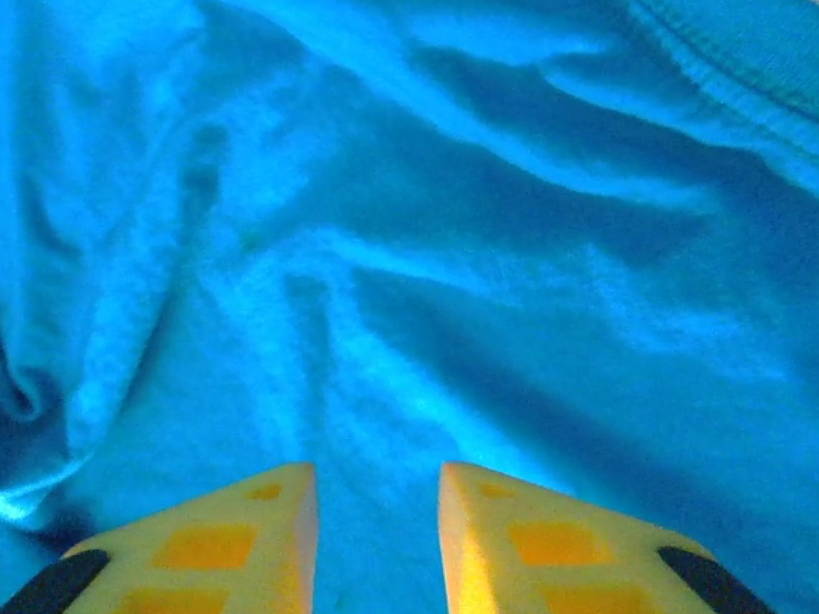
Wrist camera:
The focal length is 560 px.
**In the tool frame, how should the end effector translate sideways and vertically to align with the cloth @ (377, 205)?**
Go 0.001 m right and 0.025 m up.

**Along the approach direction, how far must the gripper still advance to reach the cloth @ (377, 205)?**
Looks like 0.074 m.

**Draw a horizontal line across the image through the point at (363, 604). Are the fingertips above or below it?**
In the image, the fingertips are above the point at (363, 604).

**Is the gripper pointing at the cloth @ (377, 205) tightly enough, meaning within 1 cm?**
No

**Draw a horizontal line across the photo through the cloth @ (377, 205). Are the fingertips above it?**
No.

